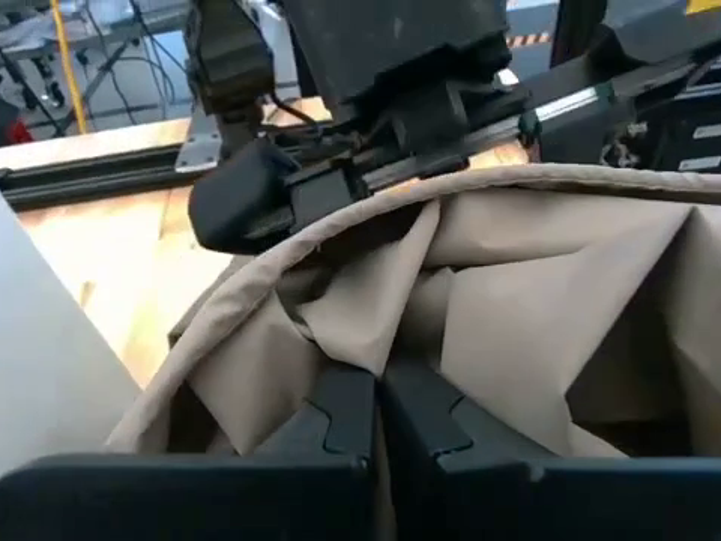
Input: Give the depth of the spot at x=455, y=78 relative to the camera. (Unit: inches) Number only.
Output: 6.3
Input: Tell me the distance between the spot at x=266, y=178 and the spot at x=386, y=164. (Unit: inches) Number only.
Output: 1.8
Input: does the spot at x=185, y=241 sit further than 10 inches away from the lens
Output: Yes
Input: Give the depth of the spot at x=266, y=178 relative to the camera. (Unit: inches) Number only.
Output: 6.9
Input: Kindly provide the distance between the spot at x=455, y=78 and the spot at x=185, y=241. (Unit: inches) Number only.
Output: 15.8
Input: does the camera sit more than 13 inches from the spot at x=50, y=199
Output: Yes
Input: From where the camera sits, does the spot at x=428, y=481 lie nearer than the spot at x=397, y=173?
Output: Yes
